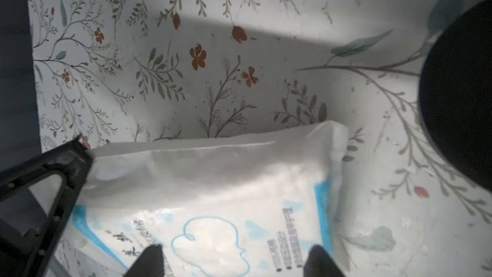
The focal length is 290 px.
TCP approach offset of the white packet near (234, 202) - 32 mm
